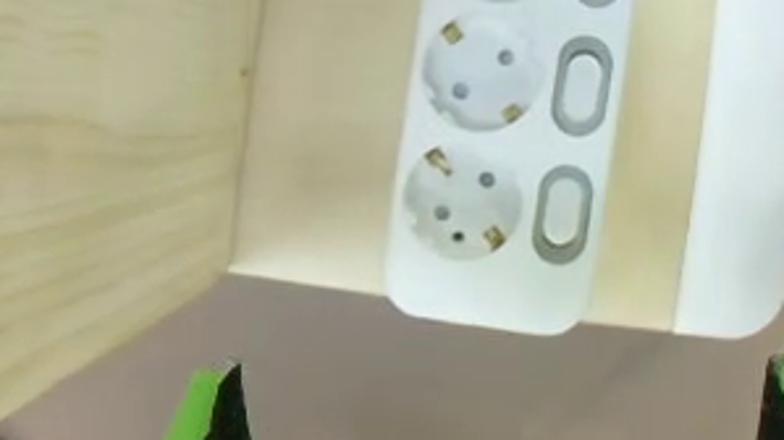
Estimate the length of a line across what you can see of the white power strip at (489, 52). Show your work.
Real size ≈ 6.8 cm
Edge pixels: (417, 42), (624, 71)
Size in the image = sqrt((624 - 417)^2 + (71 - 42)^2) = 209 px
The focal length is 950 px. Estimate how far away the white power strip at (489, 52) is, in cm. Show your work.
Distance = focal length * real size / size in the image = 950 * 6.8 / 209 = 30.9 cm
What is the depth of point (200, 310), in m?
0.402
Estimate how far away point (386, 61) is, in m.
0.347
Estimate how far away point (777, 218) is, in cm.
33.9
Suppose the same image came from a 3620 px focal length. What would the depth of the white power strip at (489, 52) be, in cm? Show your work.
Distance = focal length * real size / size in the image = 3620 * 6.8 / 209 = 117.8 cm
